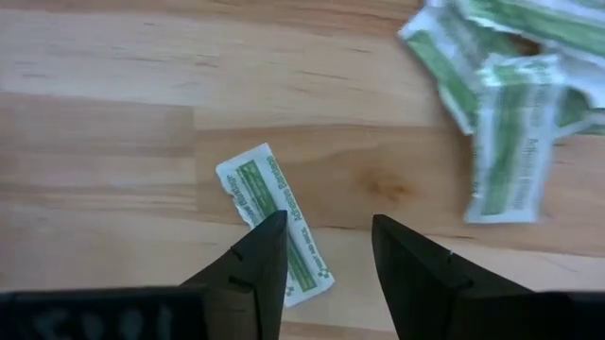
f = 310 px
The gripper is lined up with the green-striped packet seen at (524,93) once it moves fifty-three millimetres to the right and forty-seven millimetres up.
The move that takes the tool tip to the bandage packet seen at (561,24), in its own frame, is sixty-one millimetres to the right, sixty-five millimetres up and three millimetres back.
